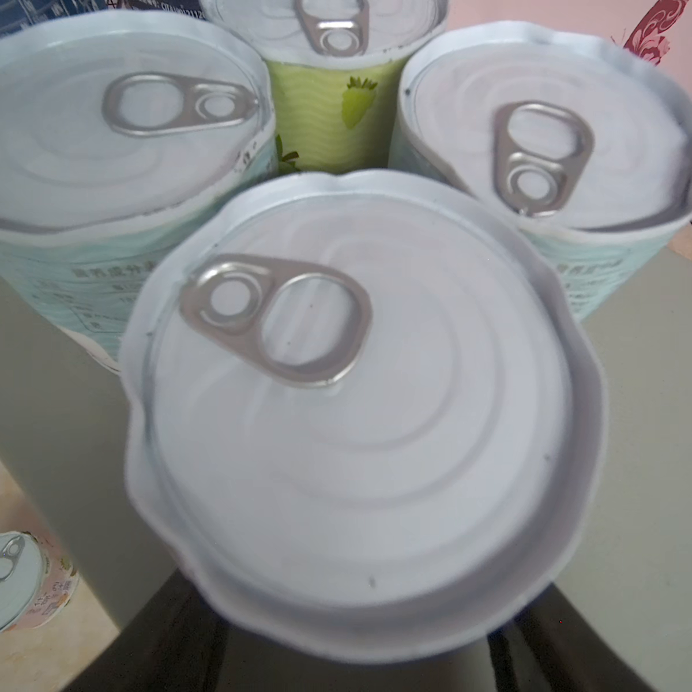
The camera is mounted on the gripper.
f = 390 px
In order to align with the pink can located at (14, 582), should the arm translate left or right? Left, no doubt.
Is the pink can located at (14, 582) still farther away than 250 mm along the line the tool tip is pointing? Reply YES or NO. NO
